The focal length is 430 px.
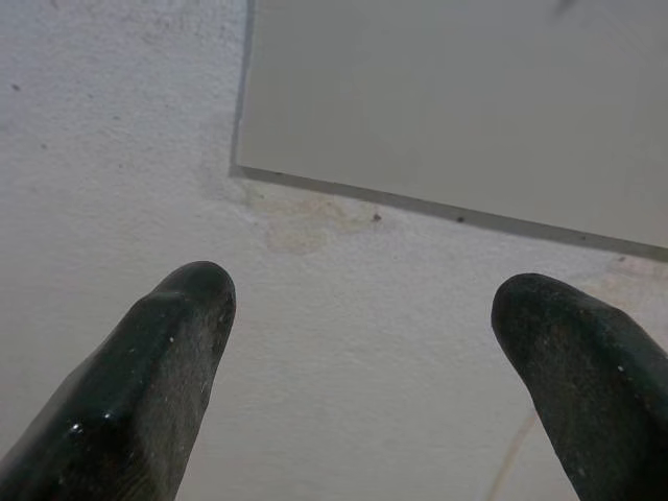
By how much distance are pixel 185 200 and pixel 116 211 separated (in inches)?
1.57

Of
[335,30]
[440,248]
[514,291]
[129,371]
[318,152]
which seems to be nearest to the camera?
[129,371]

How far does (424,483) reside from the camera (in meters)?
0.37

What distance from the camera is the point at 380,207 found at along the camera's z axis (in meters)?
0.23

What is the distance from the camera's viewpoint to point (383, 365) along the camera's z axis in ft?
0.97

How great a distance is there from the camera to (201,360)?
0.265ft

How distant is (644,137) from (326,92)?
0.517ft

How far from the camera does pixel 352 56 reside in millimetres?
190

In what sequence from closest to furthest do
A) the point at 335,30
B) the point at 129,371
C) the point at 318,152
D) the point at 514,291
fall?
the point at 129,371, the point at 514,291, the point at 335,30, the point at 318,152

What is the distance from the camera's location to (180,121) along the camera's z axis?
8.12 inches

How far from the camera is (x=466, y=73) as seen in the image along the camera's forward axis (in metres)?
0.19

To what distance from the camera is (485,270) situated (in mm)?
252

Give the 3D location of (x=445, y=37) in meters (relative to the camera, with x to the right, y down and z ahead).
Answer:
(0.047, -0.093, 0.185)

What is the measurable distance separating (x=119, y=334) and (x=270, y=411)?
10.94 inches

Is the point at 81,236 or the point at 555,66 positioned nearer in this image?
the point at 555,66

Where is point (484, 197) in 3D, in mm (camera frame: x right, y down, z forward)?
(78, -27, 226)

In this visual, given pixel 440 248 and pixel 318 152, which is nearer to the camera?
pixel 318 152

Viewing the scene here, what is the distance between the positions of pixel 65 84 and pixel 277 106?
0.10 metres

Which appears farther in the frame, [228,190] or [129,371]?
[228,190]

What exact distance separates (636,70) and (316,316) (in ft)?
0.69

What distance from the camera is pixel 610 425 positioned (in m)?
0.07

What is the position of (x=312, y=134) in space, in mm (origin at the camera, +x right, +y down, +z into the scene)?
(-12, -57, 209)

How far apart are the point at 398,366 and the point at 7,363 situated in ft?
0.89
